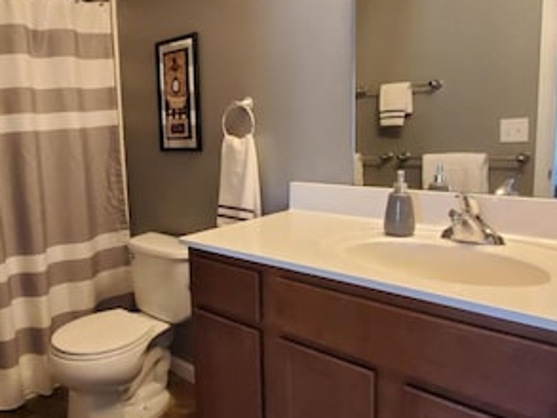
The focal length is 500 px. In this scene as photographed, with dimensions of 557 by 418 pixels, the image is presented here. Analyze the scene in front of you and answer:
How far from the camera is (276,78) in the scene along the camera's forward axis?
5.91 feet

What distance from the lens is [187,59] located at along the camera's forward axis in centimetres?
201

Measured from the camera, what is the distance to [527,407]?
0.99 metres

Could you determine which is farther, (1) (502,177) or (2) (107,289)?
(2) (107,289)

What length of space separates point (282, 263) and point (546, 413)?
553mm

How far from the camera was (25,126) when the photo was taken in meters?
1.95

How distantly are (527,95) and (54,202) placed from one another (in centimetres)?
179

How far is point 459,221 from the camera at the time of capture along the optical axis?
145 centimetres

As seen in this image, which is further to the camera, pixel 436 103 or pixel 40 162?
pixel 40 162

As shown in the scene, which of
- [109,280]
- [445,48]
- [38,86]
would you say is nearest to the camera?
[445,48]

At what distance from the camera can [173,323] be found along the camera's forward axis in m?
2.01

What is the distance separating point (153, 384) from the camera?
2.07 metres

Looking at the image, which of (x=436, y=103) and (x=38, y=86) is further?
(x=38, y=86)

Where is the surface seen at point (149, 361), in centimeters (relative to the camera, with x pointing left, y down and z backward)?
(54, 63, -202)

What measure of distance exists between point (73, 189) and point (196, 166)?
61cm

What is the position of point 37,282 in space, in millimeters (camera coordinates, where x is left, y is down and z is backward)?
(1064, 326, -2046)

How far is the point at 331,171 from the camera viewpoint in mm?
1760

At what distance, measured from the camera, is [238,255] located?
1.33m

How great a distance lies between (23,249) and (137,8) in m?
1.21

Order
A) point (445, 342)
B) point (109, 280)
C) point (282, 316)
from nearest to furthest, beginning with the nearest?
point (445, 342)
point (282, 316)
point (109, 280)

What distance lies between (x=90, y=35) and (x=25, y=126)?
55 centimetres

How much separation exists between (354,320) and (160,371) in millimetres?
1242

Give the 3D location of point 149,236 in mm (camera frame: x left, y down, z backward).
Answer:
(585, 123, -2166)
